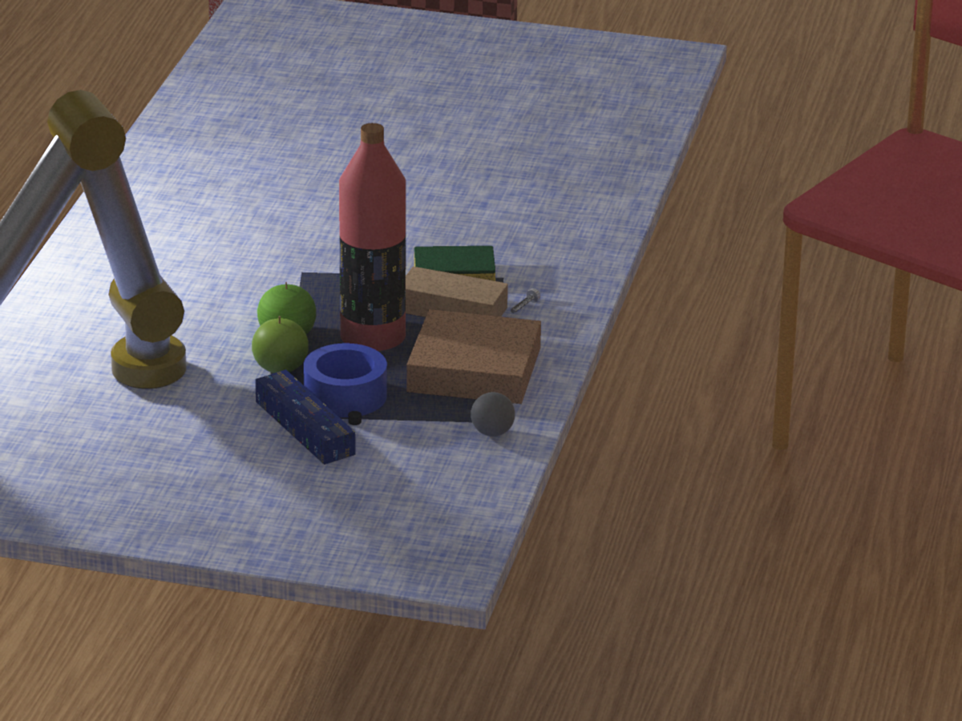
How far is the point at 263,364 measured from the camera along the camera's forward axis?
182.51 inches

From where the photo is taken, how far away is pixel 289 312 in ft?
15.382

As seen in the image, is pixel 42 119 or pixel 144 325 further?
pixel 42 119

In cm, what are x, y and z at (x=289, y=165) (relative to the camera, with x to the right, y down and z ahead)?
(-28.0, -28.6, 517.4)

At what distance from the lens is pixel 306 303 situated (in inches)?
185.13

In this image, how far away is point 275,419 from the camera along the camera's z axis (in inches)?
179.50

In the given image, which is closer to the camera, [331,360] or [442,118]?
[331,360]

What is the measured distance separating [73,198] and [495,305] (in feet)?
7.436

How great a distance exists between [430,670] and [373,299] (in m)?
1.026

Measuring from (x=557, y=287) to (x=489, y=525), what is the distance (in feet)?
1.988

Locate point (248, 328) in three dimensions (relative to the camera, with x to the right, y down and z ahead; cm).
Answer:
(-31.3, -4.3, 476.2)

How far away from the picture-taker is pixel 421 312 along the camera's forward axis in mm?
4793

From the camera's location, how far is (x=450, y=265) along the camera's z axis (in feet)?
15.930

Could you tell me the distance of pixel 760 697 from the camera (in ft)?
17.973

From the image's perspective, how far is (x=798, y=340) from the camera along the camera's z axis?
642.4 centimetres

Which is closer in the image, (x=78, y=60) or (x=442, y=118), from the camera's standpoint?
(x=442, y=118)

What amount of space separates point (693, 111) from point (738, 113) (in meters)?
1.889
